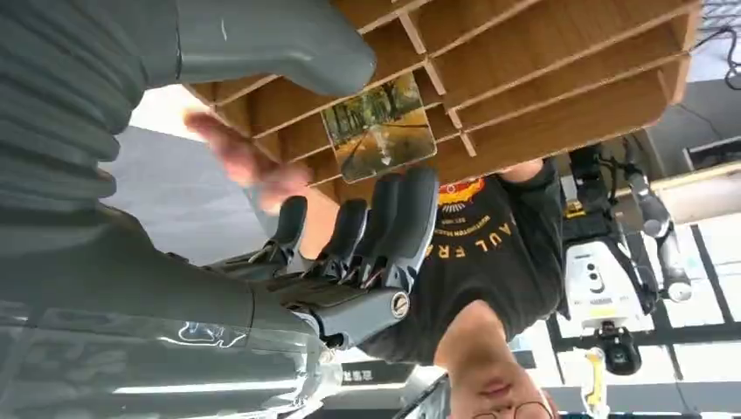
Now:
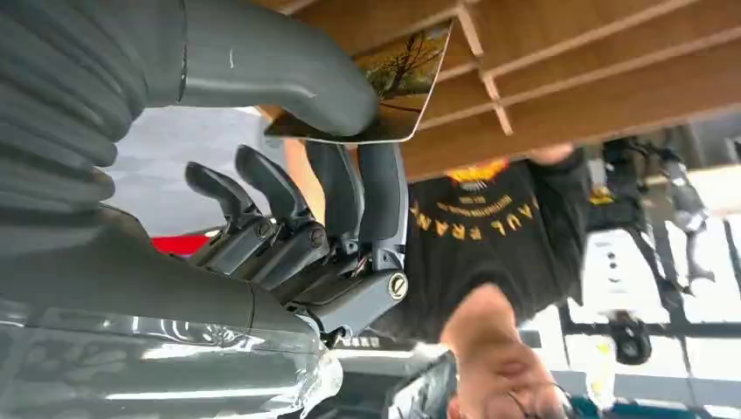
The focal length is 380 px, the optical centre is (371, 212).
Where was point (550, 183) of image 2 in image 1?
[525, 201]
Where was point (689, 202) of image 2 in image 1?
[656, 211]
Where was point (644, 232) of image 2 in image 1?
[619, 242]
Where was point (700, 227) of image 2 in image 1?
[666, 234]
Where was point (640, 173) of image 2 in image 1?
[609, 186]
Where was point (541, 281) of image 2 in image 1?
[526, 295]
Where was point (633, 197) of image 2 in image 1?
[604, 210]
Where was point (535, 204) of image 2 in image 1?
[513, 221]
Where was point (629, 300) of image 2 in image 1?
[612, 309]
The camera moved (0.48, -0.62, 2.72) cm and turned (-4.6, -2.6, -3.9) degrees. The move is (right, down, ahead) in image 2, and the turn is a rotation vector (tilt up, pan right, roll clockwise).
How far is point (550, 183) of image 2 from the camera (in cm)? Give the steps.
Same point in image 1: (525, 201)
Lens distortion: small
Corrected for the turn = (525, 201) rotated by (4.6, 2.6, 3.9) degrees = (548, 181)
Disparity in x = 548 - 550 = -2 px, too small to triangulate
Estimated depth ≈ 75.2 cm
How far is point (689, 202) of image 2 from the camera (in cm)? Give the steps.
Same point in image 1: (656, 211)
Lens distortion: small
Corrected for the turn = (656, 211) rotated by (4.6, 2.6, 3.9) degrees = (685, 201)
Disparity in x = 685 - 689 = -4 px, too small to triangulate
Estimated depth ≈ 151.4 cm
